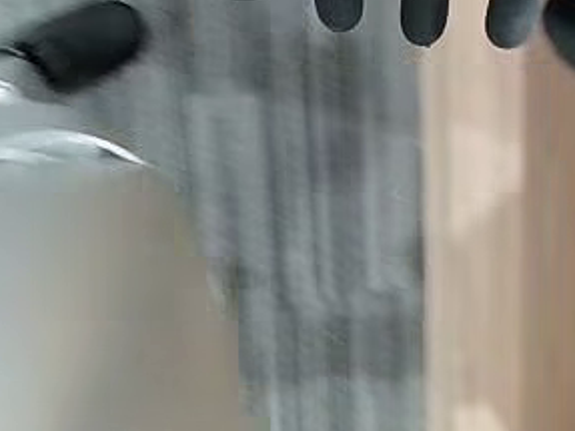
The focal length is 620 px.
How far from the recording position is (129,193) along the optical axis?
7.42 inches

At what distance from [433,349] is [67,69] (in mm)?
557

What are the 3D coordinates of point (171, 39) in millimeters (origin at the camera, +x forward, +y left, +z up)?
(656, 114, 178)

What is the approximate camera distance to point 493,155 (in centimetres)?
74.4

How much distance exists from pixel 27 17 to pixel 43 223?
0.51m

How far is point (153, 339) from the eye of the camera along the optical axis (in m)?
0.16

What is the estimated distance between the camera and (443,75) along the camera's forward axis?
713 millimetres

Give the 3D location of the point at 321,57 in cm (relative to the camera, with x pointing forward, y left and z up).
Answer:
(71.2, -4.0, 18.0)

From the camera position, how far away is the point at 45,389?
0.465ft

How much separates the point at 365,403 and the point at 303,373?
10.8cm

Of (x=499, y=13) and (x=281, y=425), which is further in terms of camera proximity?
(x=281, y=425)

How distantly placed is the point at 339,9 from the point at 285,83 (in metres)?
0.53

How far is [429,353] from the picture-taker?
0.85 metres

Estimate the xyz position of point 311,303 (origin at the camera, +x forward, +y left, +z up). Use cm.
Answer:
(77.7, -3.2, -10.8)

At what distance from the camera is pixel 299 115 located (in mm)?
719

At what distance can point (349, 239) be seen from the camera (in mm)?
776

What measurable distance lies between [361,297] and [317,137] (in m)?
0.22

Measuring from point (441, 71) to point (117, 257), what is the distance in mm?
616

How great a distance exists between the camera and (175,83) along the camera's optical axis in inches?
26.22
